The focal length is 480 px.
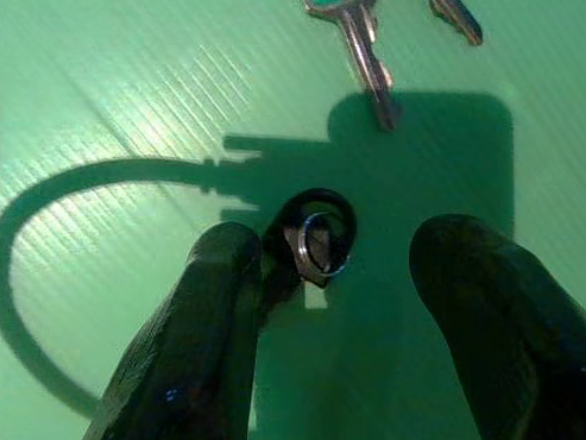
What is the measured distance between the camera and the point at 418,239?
11.3 centimetres

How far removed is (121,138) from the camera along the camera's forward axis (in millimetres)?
116

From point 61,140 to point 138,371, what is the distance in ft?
0.240

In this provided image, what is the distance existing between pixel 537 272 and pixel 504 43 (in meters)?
0.068

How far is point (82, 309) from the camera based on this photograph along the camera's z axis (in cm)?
11.9

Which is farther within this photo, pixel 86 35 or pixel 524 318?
pixel 86 35

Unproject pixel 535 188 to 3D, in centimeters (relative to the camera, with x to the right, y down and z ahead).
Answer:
(6.2, -0.8, 12.0)

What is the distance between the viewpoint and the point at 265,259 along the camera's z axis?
120 millimetres

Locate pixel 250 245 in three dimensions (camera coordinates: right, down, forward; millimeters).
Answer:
(-9, 6, 104)

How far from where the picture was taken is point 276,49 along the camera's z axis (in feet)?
0.367

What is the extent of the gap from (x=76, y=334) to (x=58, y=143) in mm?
47

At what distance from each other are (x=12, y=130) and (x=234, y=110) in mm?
52

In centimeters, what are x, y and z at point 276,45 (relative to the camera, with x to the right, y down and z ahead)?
(-0.4, -4.1, 11.2)

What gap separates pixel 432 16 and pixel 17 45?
3.80 inches

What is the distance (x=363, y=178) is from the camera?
0.390 feet

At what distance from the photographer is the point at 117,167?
117 millimetres

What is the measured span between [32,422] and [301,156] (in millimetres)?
93

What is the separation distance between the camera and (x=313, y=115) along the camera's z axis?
0.379 feet

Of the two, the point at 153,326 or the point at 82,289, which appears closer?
the point at 153,326

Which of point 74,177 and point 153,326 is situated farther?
point 74,177

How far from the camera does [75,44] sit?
11.0cm
